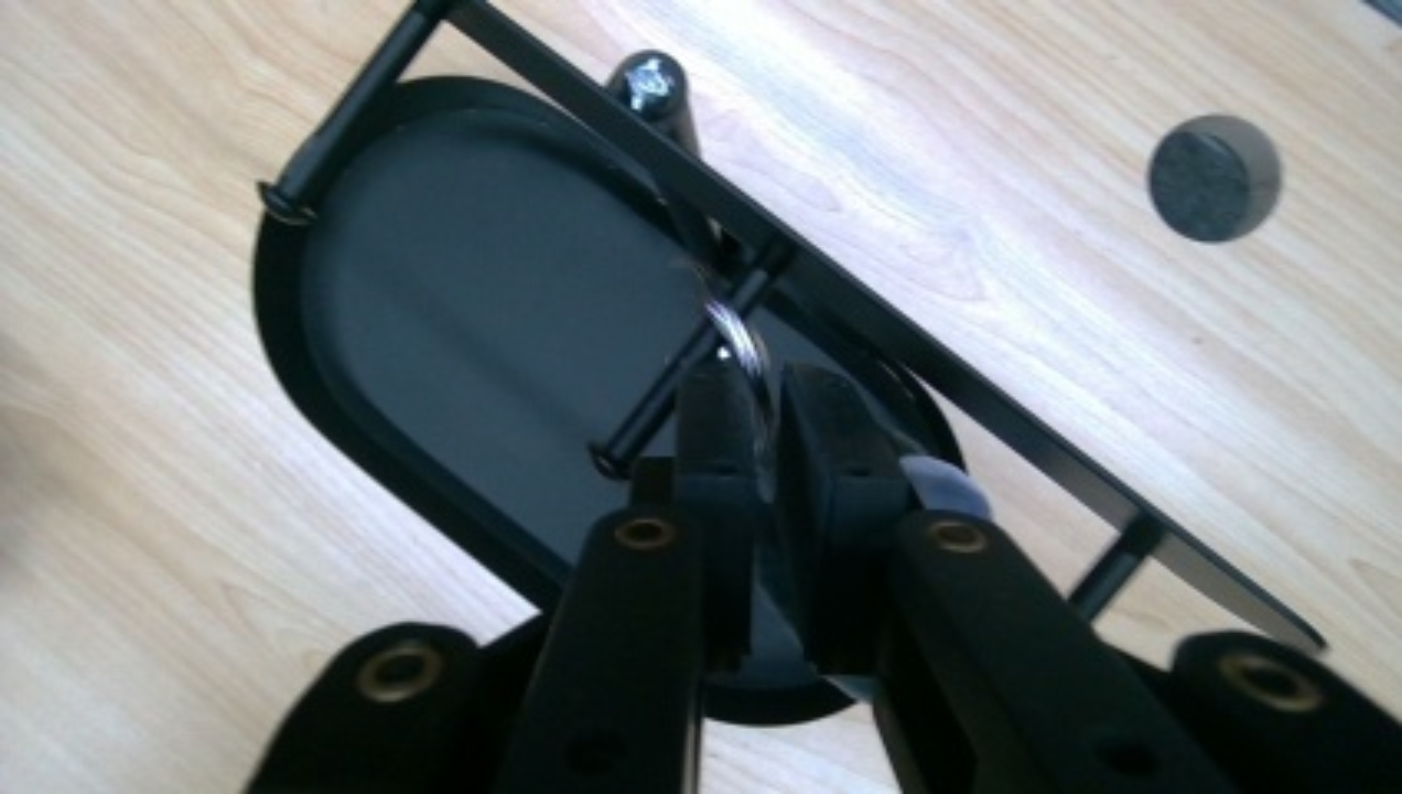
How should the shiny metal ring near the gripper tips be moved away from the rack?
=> Keep a firm grip and lift it slowly so that it doesn't snag on the pegs.
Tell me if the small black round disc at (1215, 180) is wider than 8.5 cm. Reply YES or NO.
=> NO.
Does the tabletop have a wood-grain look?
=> Yes, the tabletop has a light wood-grain look.
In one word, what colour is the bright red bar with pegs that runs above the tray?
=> Black
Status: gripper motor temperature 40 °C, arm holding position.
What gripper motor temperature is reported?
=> 40 °C
